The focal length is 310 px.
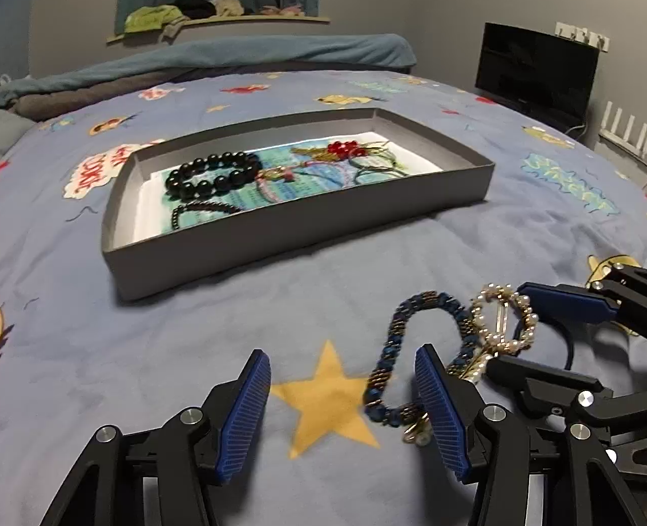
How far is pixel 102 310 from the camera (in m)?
0.145

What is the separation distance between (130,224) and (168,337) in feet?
0.408

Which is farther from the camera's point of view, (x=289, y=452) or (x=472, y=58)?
(x=472, y=58)

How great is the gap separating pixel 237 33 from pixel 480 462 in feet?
8.106

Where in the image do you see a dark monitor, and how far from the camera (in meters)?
(535, 68), 1.064 meters

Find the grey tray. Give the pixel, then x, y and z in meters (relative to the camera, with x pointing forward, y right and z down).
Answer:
[294, 232], at (0.178, -0.017, -0.018)

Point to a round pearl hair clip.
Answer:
[507,320]

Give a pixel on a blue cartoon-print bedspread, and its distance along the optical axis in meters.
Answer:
(142,348), 0.127 meters

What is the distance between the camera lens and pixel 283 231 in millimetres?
175

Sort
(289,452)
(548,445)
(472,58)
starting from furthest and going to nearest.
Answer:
(472,58), (289,452), (548,445)

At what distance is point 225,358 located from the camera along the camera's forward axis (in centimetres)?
12.6

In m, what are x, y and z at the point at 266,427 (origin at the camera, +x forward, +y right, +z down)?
(0.106, -0.023, 0.063)

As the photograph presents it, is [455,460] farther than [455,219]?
No

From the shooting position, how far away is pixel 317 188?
25.4 centimetres

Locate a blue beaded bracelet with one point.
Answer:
[411,330]

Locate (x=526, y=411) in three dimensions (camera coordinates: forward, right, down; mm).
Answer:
(106, 91, 66)

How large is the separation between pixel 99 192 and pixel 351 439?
12.44 inches

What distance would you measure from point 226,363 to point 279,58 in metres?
1.183

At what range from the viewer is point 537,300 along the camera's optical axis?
14.1cm

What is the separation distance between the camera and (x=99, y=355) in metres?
0.120

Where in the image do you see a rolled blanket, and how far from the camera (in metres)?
[243,53], 0.939 metres

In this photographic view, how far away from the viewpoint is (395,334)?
0.452ft

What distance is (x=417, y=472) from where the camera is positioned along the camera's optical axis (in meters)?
0.095
